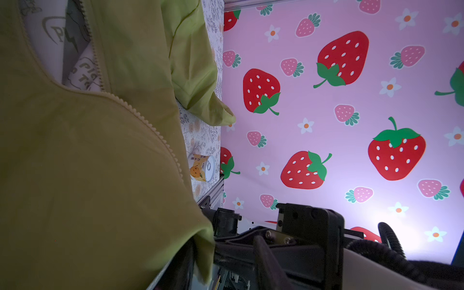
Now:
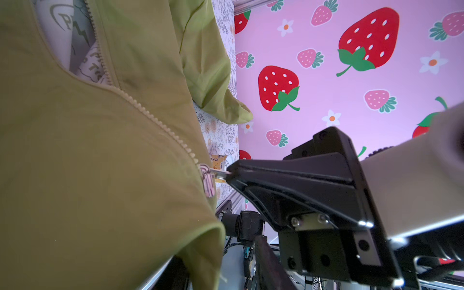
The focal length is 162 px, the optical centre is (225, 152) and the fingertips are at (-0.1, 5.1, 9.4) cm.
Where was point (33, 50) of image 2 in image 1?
[26, 70]
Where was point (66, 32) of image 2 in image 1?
[58, 45]
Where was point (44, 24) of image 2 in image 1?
[35, 37]
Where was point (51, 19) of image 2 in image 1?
[43, 32]
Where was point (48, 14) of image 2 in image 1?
[40, 27]
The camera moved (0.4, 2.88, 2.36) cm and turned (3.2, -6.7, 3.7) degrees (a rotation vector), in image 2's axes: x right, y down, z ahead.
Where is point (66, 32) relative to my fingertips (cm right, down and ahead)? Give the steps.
Match in image 1: (58, 45)
Lens distortion: small
With the camera's turn undone = (58, 45) rotated by (-3.2, 6.7, -3.7) degrees = (92, 76)
Shift in y = 76 − 32 = 44 px
Pixels from centre = 76 − 152 = -76 px
Depth = (focal length × move down − pixels from centre × move ahead) ÷ shift = (162 × 2.88 − (-76) × 2.36) ÷ 44 = (466.56 − (-179.36)) ÷ 44 = 645.92 ÷ 44 = 14.7 cm
Right of the camera ≈ -14.4 cm
Down from the camera ≈ -10.2 cm
From the fingertips = (right, down, depth) − fingertips = (-14.4, -10.2, 14.7) − (-0.1, 5.1, 9.4) = (-14.3, -15.3, 5.3) cm
Between the fingers? no
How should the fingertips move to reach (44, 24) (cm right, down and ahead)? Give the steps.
Match in image 1: (35, 37)
Lens distortion: small
With the camera's turn undone = (35, 37) rotated by (-3.2, 6.7, -3.7) degrees = (74, 72)
Shift in y = 72 − 24 = 48 px
Pixels from centre = 72 − 152 = -80 px
Depth = (focal length × move down − pixels from centre × move ahead) ÷ shift = (162 × 2.88 − (-80) × 2.36) ÷ 48 = (466.56 − (-188.8)) ÷ 48 = 655.36 ÷ 48 = 13.7 cm
Right of the camera ≈ -15.2 cm
Down from the camera ≈ -10.2 cm
From the fingertips = (right, down, depth) − fingertips = (-15.2, -10.2, 13.7) − (-0.1, 5.1, 9.4) = (-15.1, -15.3, 4.3) cm
Between the fingers? no
